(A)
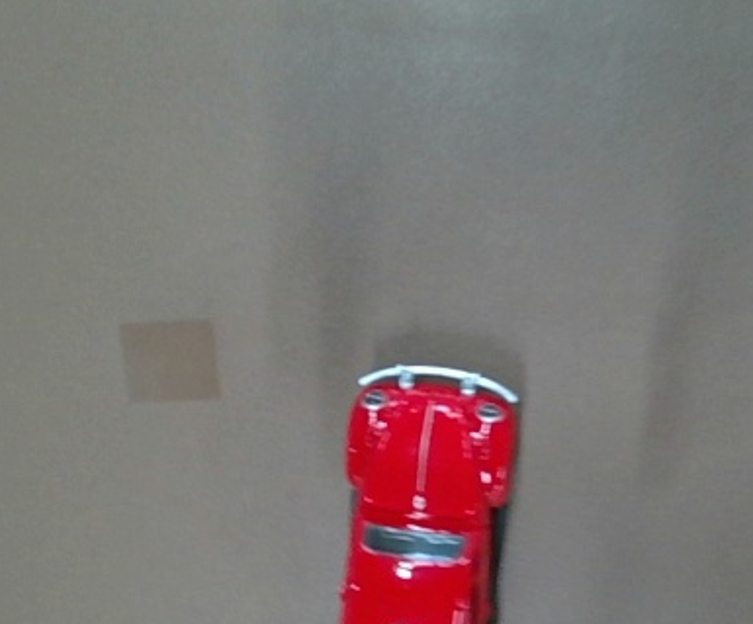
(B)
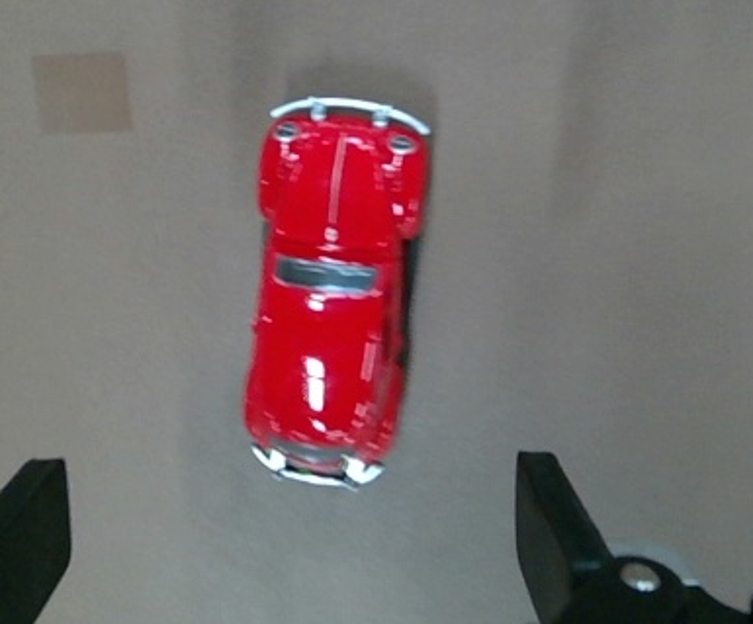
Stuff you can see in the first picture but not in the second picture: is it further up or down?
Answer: up
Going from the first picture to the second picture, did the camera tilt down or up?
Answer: down
